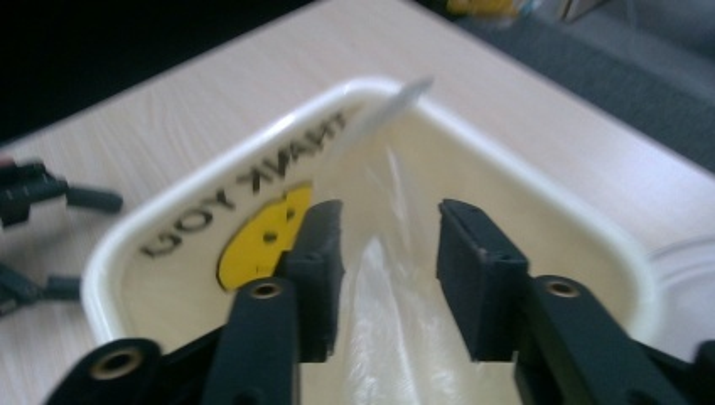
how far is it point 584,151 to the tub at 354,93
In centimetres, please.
25.6 centimetres
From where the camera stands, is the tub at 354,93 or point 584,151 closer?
the tub at 354,93
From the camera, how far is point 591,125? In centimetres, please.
34.4 centimetres
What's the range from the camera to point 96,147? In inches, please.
15.3 inches
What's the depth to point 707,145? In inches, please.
42.7 inches
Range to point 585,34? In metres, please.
1.398 metres
